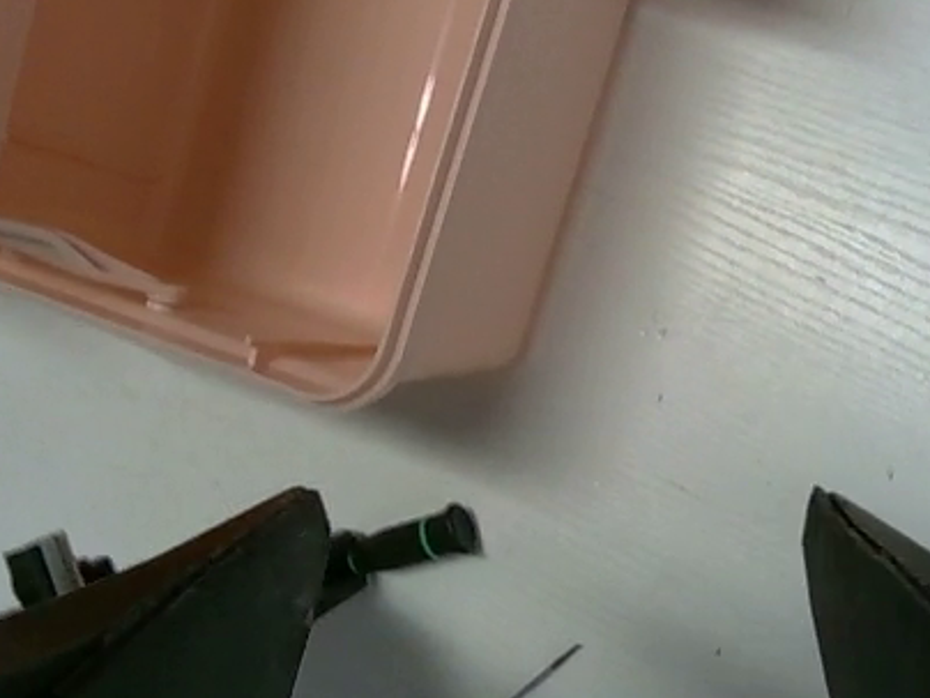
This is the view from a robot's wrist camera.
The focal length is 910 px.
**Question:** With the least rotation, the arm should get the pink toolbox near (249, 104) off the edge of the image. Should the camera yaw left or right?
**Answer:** right

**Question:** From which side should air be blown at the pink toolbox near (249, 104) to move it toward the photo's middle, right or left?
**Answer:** left

